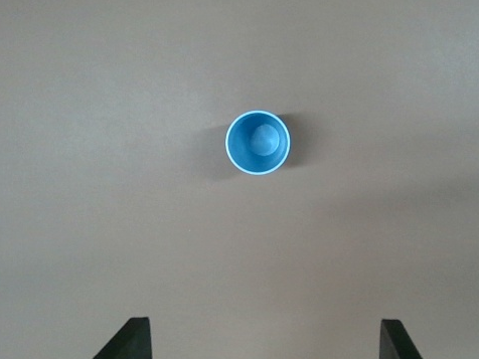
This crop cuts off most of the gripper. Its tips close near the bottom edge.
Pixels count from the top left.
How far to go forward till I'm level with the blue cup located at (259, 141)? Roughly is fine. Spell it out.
Forty-one centimetres
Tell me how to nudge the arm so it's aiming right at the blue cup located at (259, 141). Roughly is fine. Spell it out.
Three centimetres left / ten centimetres up
